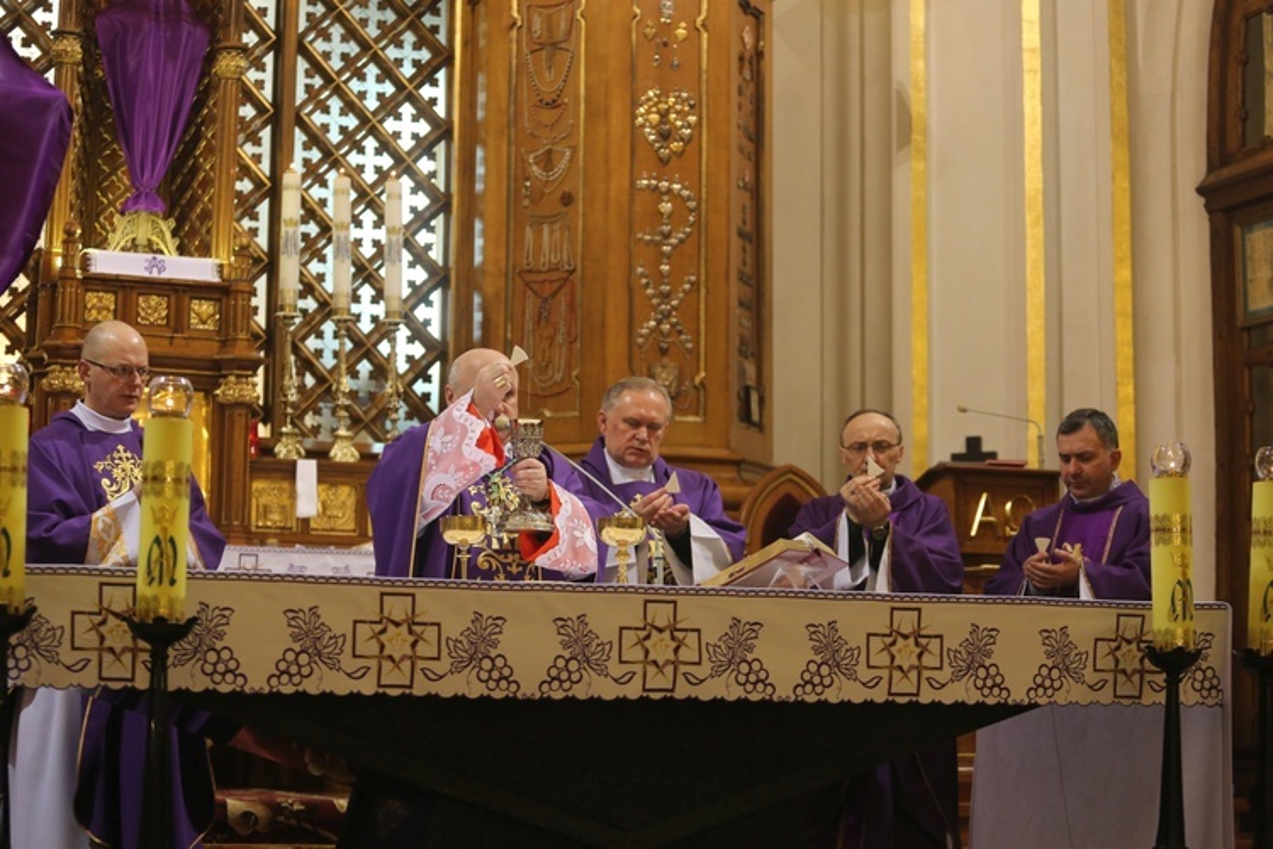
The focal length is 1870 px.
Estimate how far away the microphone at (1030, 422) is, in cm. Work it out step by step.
Edges: (960, 404), (1041, 466)
Physical size across the line of sight ≈ 46.3 cm
Size in the image = √((1041 − 960)² + (466 − 404)²) = 102 px
Distance from the camera = focal length × physical size ÷ size in the image = 1870 × 46.3 ÷ 102 = 848.8 cm
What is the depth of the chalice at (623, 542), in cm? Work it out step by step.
Edges: (603, 517), (627, 583)
Physical size across the line of sight ≈ 15.9 cm
Size in the image = √((627 − 603)² + (583 − 517)²) = 70 px
Distance from the camera = focal length × physical size ÷ size in the image = 1870 × 15.9 ÷ 70 = 424.8 cm
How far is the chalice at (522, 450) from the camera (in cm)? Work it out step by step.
Edges: (535, 418), (529, 533)
Physical size across the line of sight ≈ 28.4 cm
Size in the image = √((535 − 529)² + (533 − 418)²) = 115 px
Distance from the camera = focal length × physical size ÷ size in the image = 1870 × 28.4 ÷ 115 = 461.8 cm
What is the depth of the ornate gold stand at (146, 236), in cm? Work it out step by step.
Edges: (105, 247), (178, 253)
Physical size across the line of sight ≈ 30.9 cm
Size in the image = √((178 − 105)² + (253 − 247)²) = 73 px
Distance from the camera = focal length × physical size ÷ size in the image = 1870 × 30.9 ÷ 73 = 791.5 cm
